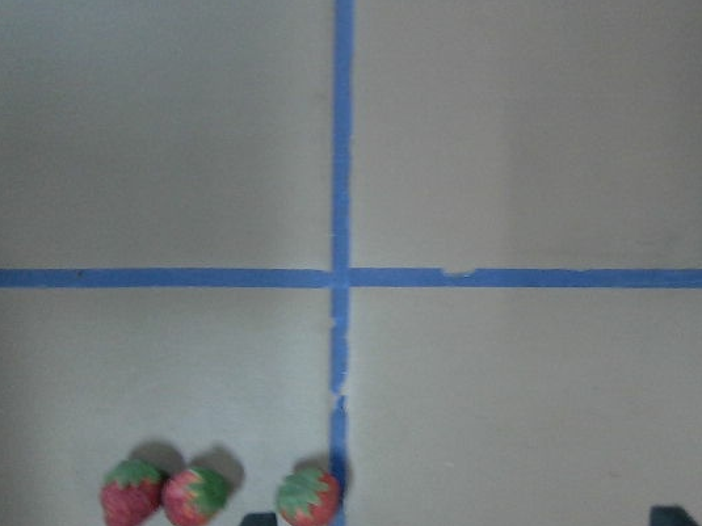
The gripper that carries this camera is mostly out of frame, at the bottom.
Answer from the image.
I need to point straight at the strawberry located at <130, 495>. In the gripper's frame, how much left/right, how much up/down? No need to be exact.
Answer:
left by 0.16 m, then down by 0.05 m
